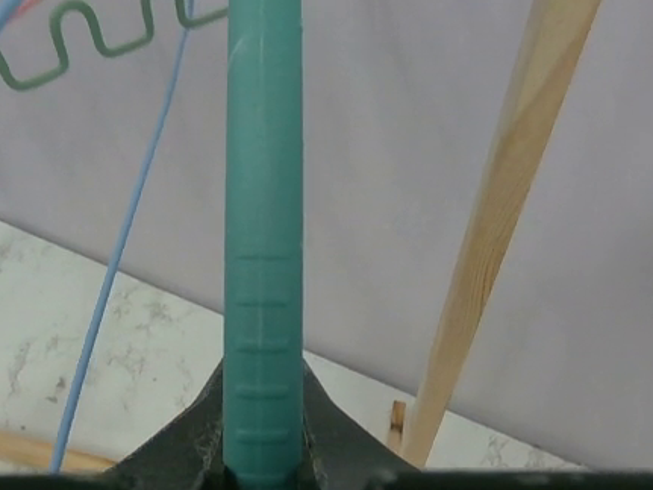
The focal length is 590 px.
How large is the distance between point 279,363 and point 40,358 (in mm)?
607

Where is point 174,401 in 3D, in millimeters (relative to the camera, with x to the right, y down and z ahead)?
(-151, 156, 573)

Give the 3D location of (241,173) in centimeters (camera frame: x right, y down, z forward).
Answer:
(-1.2, -1.0, 8.0)

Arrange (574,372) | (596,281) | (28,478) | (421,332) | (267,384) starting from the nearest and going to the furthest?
(28,478), (267,384), (596,281), (574,372), (421,332)

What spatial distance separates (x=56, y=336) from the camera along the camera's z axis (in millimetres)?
620

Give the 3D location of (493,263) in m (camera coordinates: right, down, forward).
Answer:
(0.062, 0.007, 0.227)

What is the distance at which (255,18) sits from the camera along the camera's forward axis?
8.2 cm

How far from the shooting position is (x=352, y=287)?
54.0cm

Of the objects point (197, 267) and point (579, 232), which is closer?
point (579, 232)

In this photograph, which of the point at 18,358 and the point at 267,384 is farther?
the point at 18,358

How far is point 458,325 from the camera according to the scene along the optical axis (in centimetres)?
25.5

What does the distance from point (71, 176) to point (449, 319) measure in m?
0.502

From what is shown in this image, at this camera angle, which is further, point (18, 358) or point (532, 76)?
point (18, 358)

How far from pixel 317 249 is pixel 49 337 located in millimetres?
324

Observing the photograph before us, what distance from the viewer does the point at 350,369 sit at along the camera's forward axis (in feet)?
2.019

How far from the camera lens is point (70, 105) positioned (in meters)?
0.550

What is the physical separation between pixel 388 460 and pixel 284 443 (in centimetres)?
1.5

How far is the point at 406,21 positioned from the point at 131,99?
0.259 metres

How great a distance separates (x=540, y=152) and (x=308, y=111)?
265mm

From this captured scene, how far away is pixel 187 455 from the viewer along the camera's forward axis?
82 mm

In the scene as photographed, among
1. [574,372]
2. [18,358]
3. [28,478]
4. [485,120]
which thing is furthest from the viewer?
[18,358]

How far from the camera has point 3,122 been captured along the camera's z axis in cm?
61.1

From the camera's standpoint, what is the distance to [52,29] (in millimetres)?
494
